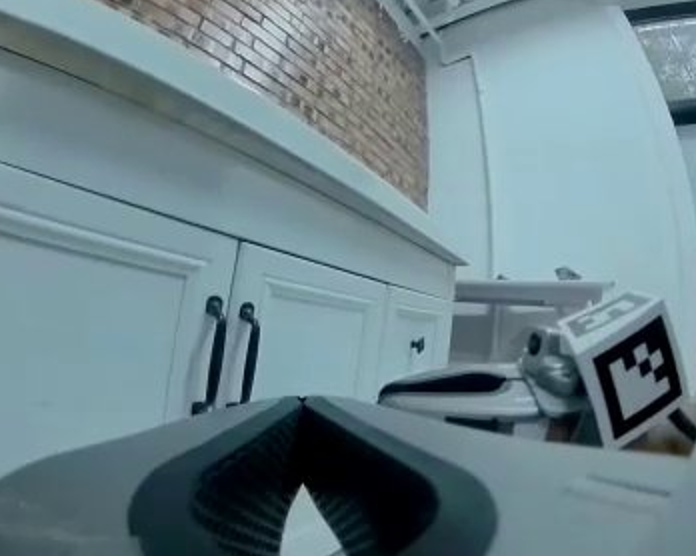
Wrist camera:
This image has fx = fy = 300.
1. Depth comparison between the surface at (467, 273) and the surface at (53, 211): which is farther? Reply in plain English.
Depth comparison of the surface at (467, 273) and the surface at (53, 211): the farther is the surface at (467, 273).
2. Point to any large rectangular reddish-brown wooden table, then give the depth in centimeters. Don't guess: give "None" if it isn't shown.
None
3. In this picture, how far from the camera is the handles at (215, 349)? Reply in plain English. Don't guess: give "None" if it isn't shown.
Along the camera's viewing axis, the handles at (215, 349) is 26.9 cm out.
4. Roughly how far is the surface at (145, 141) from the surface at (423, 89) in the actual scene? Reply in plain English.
The distance separating the surface at (145, 141) and the surface at (423, 89) is roughly 205.6 cm.
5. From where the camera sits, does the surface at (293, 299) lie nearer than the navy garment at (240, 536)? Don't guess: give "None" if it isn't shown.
None
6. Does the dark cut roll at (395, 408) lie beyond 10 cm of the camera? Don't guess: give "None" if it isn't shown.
None
